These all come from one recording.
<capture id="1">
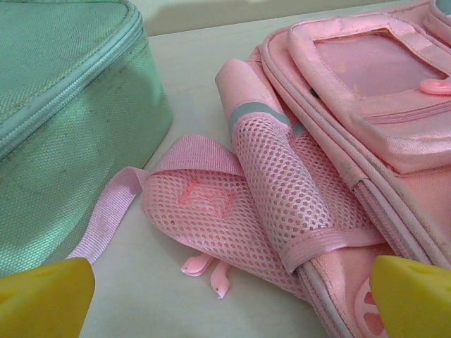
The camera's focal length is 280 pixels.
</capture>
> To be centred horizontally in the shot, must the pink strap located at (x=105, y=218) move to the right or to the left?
right
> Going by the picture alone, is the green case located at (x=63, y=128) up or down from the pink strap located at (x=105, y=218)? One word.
up
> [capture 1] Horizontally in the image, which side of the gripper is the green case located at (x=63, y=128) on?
left
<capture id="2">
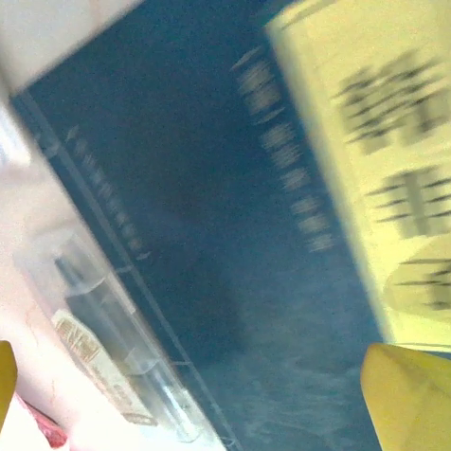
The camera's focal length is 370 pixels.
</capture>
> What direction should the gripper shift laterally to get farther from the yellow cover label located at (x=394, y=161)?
left
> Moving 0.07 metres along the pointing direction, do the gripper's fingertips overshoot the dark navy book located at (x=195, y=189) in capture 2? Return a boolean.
True
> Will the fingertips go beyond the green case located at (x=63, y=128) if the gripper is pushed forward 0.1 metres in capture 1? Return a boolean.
True
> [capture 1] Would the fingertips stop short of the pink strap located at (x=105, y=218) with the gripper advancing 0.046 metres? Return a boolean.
True
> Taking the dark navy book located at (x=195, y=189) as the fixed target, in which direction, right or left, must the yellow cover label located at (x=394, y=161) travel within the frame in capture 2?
left
